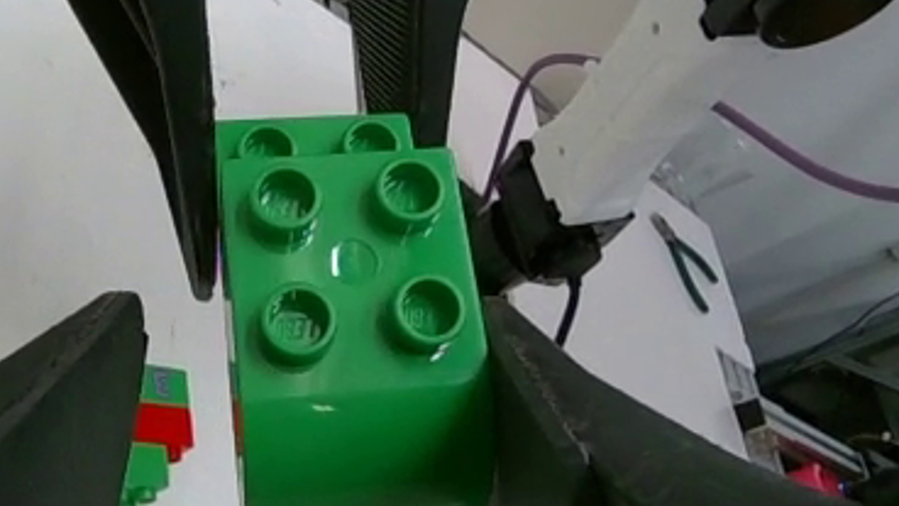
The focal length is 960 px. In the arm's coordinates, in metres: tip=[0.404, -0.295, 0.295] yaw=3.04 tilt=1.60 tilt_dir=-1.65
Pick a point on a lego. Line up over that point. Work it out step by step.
Lego: at (360, 343)
Spot straight below the gripper: (298, 315)
Error right in the image ~ -0.011 m, ignoring height (the point only appears right of the landing spot because of the viewpoint)
Error up in the image ~ -0.022 m
Image right, in the arm's axes = (cos(yaw), sin(yaw)) = (cos(3.04), sin(3.04)) = (-0.995, 0.101)
Image up, in the arm's axes = (-sin(yaw), cos(yaw)) = (-0.101, -0.995)
Move = error right * image right + error up * image up = -0.011 * (-0.995, 0.101) + (-0.022) * (-0.101, -0.995) = (0.013, 0.021) m
New position = tip + move = (0.404, -0.295) + (0.013, 0.021) = (0.417, -0.274) m
Length of the move = sqrt(0.013**2 + 0.021**2) = 0.025 m
Lined up to begin with (within 0.02 m)? 0.025 >= 0.02, so no
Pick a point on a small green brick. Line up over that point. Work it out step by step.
Small green brick: at (152, 490)
Spot straight below the gripper: (298, 315)
Error right in the image ~ 0.130 m, ignoring height (the point only appears left of the landing spot because of the viewpoint)
Error up in the image ~ 0.102 m, ignoring height (the point only appears below the landing spot because of the viewpoint)
Image right, in the arm's axes = (cos(yaw), sin(yaw)) = (cos(3.04), sin(3.04)) = (-0.995, 0.101)
Image up, in the arm's axes = (-sin(yaw), cos(yaw)) = (-0.101, -0.995)
Move = error right * image right + error up * image up = 0.130 * (-0.995, 0.101) + 0.102 * (-0.101, -0.995) = (-0.140, -0.088) m
New position = tip + move = (0.404, -0.295) + (-0.140, -0.088) = (0.264, -0.383) m
Length of the move = sqrt((-0.140)**2 + (-0.088)**2) = 0.165 m
Lined up to begin with (within 0.02 m)? 0.165 >= 0.02, so no
